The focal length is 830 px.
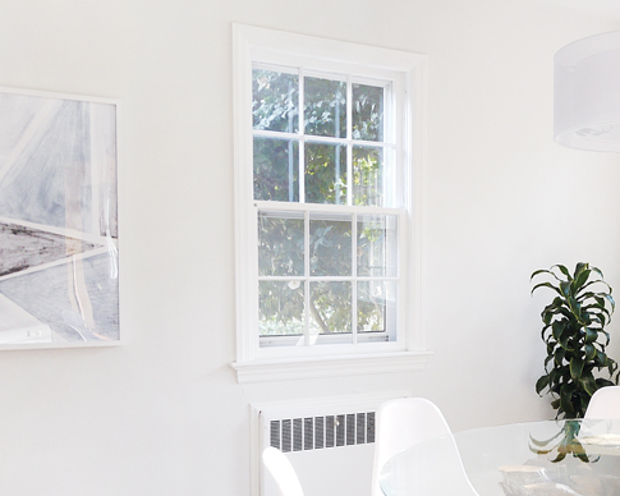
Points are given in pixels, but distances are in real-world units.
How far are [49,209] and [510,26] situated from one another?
2.52 m

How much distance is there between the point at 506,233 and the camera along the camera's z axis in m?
4.46

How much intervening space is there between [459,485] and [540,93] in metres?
2.90

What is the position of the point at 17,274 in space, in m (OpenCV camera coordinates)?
(-1.12, 0.12, 3.47)

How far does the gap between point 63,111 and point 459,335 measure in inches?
84.1

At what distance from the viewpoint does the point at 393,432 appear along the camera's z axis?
294cm

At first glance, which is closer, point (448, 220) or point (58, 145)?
point (58, 145)

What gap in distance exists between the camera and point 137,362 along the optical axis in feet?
12.0

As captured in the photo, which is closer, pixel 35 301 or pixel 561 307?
pixel 35 301

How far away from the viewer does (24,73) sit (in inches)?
139

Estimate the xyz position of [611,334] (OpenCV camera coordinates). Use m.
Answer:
(1.79, 0.50, 4.74)

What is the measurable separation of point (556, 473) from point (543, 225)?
2.53m

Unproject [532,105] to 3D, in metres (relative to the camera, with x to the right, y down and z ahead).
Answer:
(1.22, -0.78, 4.54)

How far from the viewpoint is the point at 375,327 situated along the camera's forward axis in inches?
167

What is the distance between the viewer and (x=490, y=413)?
14.5ft

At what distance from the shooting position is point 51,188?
3530 mm

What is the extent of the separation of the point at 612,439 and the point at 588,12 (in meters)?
2.87

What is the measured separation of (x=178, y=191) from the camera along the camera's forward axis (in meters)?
3.76

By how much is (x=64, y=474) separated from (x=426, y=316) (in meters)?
1.84

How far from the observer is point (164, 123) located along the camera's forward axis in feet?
12.3

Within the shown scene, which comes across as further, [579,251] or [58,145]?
[579,251]
